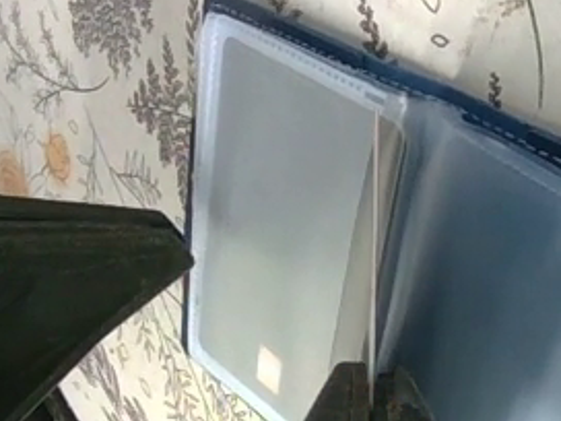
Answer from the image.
Point (442, 331) lies at roughly 169 millimetres from the camera.
The distance from the camera to point (71, 263) is 202 millimetres.
Relative to the camera, point (407, 252) sits at a depth of 175 millimetres.
